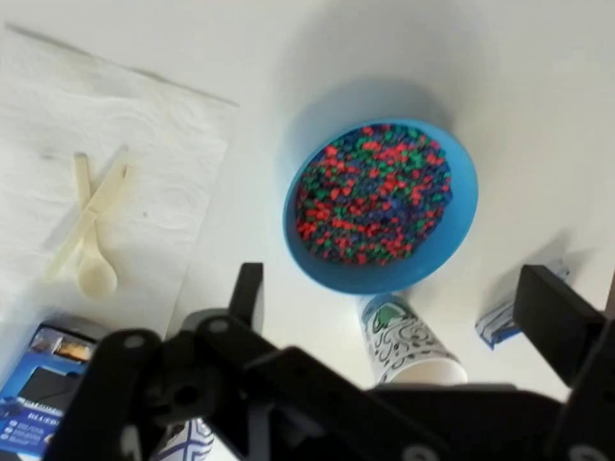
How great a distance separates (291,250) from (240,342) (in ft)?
0.967

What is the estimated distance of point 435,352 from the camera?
44.5 centimetres

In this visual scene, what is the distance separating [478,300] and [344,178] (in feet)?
0.865

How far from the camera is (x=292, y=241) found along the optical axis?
0.407 m

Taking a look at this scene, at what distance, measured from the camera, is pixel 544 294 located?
0.473 ft

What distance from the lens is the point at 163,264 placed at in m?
0.464

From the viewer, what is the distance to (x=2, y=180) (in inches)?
15.58

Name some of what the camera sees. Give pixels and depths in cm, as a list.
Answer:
- white spoon (96, 274): 45.4 cm
- blue bowl (466, 192): 41.9 cm
- napkin (161, 160): 41.3 cm

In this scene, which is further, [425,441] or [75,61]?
[75,61]

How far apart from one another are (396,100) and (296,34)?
4.24 inches

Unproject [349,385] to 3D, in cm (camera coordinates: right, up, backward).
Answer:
(0.8, -2.9, -8.8)

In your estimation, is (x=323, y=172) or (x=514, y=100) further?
(x=514, y=100)

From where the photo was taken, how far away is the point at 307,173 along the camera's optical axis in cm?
41.2

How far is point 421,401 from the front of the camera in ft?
0.303

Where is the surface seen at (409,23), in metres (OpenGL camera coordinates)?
(0.085, 0.173, -0.395)

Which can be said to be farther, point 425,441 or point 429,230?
point 429,230

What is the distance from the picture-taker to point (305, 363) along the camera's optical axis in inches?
3.68

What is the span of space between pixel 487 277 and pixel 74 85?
467mm
